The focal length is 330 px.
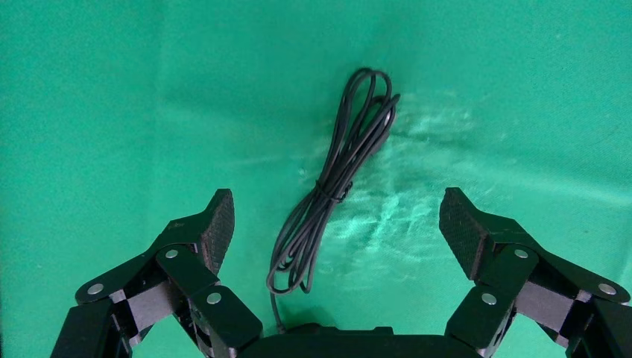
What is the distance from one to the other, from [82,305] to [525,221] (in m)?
0.247

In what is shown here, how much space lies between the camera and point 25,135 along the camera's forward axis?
19.2cm

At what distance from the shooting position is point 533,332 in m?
0.242

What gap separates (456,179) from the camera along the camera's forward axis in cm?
21.3

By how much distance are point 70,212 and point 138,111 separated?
0.258 feet

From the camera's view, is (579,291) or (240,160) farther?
(240,160)

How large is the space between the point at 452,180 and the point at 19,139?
268 mm

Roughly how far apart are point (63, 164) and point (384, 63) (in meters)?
0.205

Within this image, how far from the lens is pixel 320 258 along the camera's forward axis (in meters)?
0.219

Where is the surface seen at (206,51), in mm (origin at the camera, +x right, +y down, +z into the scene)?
(-65, -77, 189)

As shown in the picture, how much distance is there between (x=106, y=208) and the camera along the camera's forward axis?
0.666 feet

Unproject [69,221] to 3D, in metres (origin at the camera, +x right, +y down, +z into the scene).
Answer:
(-0.157, 0.025, 0.203)

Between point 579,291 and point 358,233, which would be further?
point 358,233

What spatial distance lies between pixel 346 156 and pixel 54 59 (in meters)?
0.177

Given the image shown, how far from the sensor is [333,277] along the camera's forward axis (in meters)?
0.222

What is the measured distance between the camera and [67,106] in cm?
19.0

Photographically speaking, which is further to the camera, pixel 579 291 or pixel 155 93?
pixel 155 93

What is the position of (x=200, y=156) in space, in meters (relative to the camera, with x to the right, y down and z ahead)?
(-0.073, -0.016, 0.200)

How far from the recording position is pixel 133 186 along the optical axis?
0.201 meters

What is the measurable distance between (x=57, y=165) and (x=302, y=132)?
0.494 feet

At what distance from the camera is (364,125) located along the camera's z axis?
0.661ft
